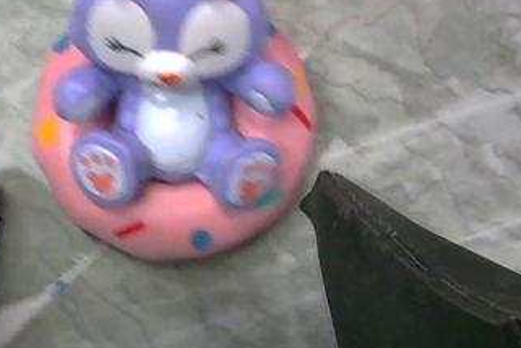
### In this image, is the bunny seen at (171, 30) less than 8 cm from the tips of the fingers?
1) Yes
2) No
1

